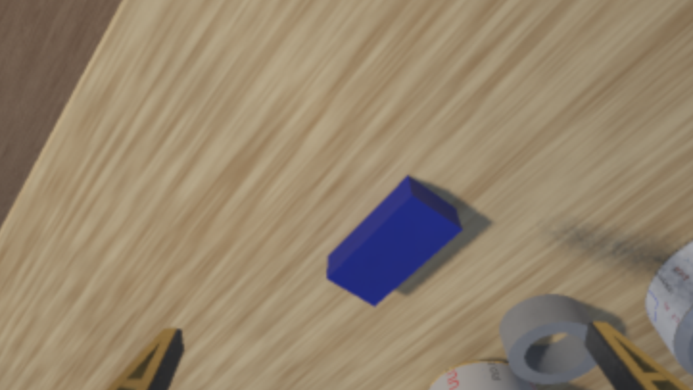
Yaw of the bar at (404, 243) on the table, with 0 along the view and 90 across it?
37 deg
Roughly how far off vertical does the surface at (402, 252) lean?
90 deg
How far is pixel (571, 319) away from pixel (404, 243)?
99mm
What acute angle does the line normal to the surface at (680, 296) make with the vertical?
90 deg
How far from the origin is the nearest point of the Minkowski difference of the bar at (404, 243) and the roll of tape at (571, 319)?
70mm
